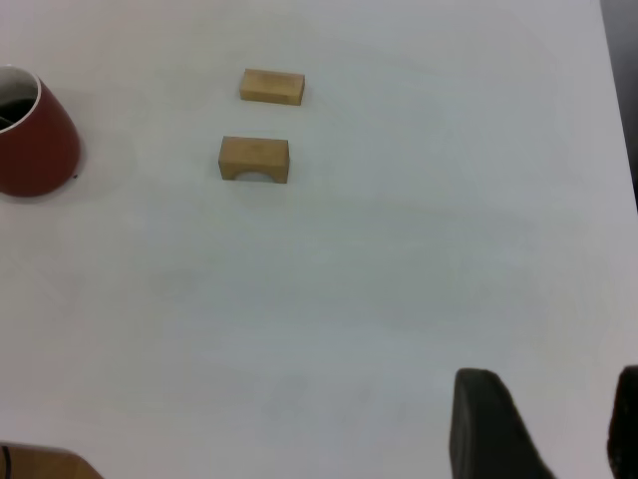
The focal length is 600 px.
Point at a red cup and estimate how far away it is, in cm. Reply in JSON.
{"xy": [38, 134], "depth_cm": 49.7}
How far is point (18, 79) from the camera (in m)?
0.511
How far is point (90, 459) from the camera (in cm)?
44.2
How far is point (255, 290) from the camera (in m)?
0.506
